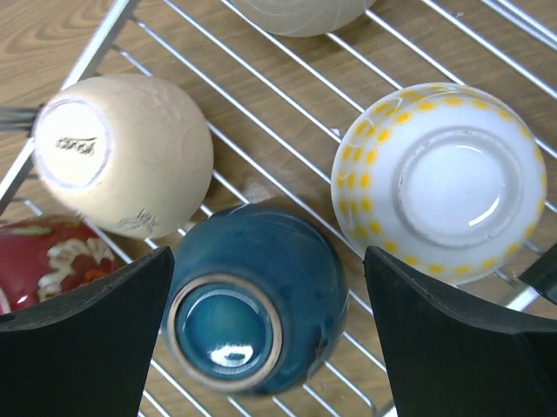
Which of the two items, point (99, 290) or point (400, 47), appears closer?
point (99, 290)

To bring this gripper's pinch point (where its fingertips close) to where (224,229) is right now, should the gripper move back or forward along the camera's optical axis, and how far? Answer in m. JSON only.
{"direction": "forward", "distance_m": 0.047}

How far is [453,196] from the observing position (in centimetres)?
15.3

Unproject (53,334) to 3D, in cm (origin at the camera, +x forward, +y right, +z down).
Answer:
(7.5, -5.0, 2.8)

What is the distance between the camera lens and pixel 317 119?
0.250 meters

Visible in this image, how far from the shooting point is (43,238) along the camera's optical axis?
225 mm

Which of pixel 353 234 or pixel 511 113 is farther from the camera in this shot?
pixel 353 234

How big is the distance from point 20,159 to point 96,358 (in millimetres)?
215

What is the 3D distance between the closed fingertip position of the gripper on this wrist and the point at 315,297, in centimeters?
4.8

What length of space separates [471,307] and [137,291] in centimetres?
10.0

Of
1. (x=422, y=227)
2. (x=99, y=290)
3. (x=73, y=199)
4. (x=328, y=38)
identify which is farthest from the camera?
(x=328, y=38)

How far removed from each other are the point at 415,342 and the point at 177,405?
0.942 feet

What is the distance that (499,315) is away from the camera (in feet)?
0.239

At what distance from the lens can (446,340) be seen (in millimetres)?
72

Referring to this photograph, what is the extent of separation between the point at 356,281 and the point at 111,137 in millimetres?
195

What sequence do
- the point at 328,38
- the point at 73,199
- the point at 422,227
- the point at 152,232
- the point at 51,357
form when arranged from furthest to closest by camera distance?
the point at 328,38 > the point at 152,232 > the point at 73,199 > the point at 422,227 > the point at 51,357

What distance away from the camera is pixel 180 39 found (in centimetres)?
28.0

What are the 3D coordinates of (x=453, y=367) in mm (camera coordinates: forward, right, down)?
(70, 36, 32)

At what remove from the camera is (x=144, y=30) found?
28.6 centimetres

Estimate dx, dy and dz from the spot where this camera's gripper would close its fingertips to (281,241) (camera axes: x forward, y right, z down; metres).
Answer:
(0.040, 0.006, -0.002)

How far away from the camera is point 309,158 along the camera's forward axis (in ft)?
0.872

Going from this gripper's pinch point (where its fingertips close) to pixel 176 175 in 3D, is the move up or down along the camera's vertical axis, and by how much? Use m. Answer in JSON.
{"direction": "up", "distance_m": 0.041}

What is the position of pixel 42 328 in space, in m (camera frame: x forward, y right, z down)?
(0.072, -0.051, 0.025)

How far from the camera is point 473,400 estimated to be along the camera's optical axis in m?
0.066

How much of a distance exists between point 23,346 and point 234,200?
218 mm

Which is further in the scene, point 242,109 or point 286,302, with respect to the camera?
point 242,109

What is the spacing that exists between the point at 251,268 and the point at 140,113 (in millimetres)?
105
